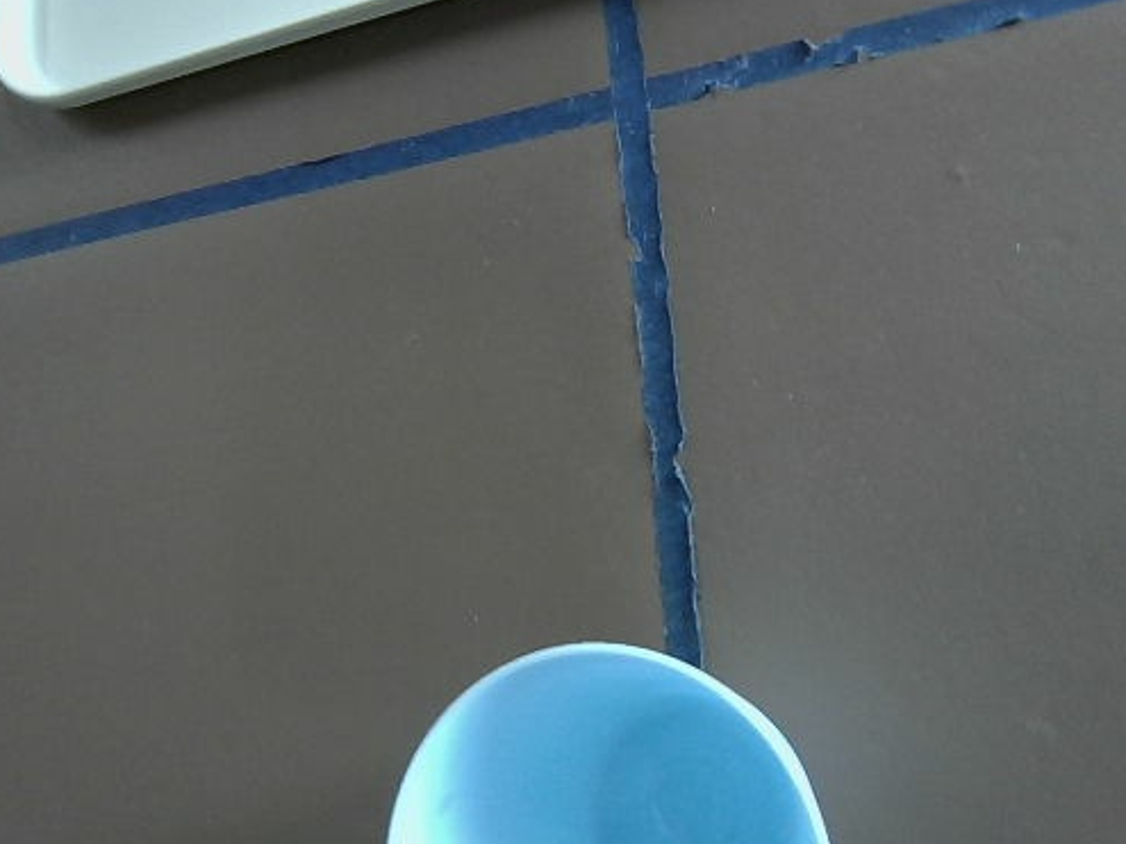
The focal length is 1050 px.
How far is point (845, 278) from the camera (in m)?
0.263
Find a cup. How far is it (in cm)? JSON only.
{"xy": [613, 808], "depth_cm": 24.1}
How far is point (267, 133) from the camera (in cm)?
32.7
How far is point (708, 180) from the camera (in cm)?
27.9
